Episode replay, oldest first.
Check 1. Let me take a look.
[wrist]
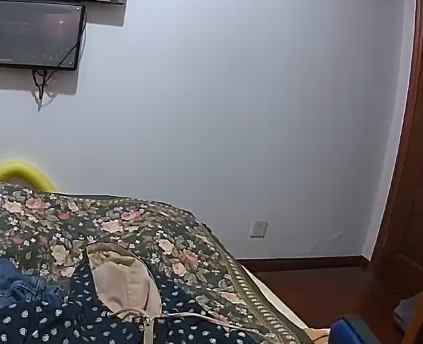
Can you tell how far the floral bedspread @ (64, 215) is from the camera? 97cm
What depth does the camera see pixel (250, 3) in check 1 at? 184cm
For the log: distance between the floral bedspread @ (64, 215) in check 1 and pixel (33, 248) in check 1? 17cm
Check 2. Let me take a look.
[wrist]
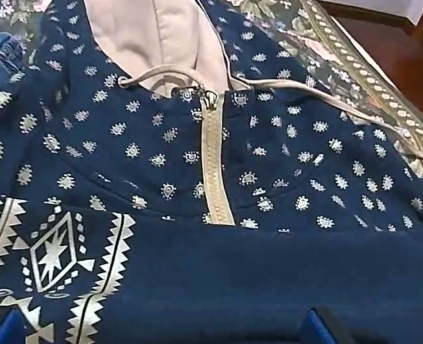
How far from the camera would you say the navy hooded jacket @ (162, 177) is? 26cm
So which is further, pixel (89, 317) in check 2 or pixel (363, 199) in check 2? pixel (363, 199) in check 2
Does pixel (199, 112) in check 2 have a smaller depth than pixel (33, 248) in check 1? yes
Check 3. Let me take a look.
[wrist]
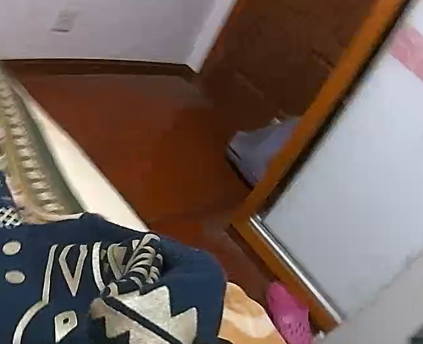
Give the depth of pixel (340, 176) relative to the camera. 108cm
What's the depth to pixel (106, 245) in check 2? 21cm
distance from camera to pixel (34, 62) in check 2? 25cm
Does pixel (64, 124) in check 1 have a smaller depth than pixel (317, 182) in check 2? no
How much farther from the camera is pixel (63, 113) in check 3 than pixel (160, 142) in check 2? 115cm
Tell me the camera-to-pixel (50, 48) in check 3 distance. 153cm
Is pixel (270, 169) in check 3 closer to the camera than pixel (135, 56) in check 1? yes
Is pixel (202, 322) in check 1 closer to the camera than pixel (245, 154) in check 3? yes
